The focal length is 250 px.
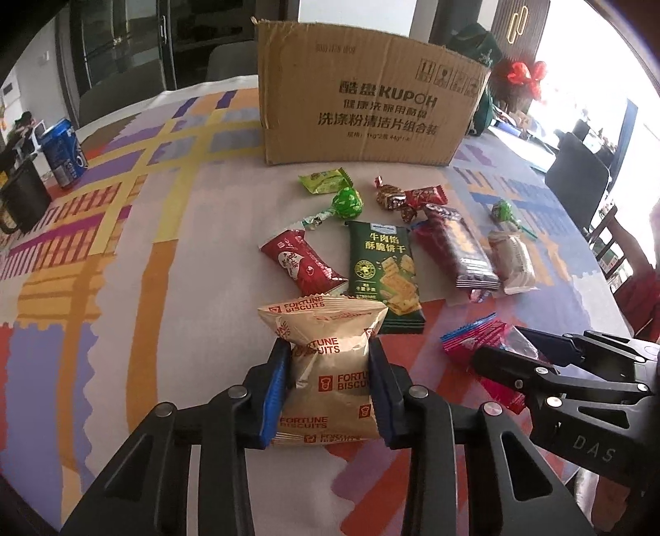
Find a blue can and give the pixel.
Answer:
(64, 152)

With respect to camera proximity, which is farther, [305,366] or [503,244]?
[503,244]

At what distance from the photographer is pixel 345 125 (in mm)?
210

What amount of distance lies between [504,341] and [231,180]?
0.846 feet

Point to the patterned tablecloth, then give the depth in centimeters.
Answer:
(136, 264), 16.1 centimeters

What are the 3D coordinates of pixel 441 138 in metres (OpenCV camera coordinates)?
(0.130, -0.162, 0.234)

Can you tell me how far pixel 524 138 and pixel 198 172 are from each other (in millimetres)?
2905

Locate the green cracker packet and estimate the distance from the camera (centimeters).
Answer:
[381, 271], 16.6 centimeters

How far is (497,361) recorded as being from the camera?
0.354 feet

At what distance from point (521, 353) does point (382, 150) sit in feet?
0.757

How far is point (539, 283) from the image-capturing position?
195 mm

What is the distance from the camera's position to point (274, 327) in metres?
0.114

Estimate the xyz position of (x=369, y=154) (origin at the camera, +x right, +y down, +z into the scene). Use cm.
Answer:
(4.6, -13.5, 24.5)

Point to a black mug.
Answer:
(20,200)

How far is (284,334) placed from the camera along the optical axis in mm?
110

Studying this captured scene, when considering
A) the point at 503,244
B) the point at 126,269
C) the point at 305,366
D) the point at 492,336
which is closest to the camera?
the point at 305,366

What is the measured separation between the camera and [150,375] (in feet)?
0.397

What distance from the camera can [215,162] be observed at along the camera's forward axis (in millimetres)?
237

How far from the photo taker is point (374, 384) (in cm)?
9.4

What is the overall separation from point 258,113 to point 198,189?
0.204 meters

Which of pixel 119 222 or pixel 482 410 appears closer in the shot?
pixel 482 410
